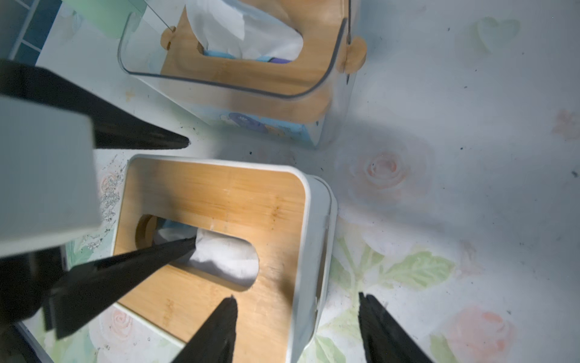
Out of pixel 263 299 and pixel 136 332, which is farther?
pixel 136 332

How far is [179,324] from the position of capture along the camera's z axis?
14.4 cm

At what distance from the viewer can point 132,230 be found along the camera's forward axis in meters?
0.17

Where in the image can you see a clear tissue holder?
(251, 85)

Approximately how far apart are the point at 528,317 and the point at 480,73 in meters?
0.20

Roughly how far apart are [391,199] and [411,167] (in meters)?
0.04

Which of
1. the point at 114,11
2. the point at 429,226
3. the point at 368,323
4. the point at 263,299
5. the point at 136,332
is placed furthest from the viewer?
the point at 114,11

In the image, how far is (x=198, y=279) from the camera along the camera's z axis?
14.4 cm

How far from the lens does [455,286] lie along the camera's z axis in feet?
0.59

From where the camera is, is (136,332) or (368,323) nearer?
(368,323)

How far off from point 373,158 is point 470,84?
0.11 meters

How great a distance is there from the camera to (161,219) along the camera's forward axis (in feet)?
0.57

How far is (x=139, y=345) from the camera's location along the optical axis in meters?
0.26

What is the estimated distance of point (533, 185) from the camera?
17.5 cm

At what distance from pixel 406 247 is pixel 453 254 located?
3.8 centimetres

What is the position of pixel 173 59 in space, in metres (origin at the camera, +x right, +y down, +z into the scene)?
(-0.118, -0.118, 0.201)

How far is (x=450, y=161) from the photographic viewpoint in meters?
0.20

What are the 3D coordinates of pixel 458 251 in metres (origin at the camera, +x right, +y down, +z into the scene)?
(0.149, 0.053, 0.183)
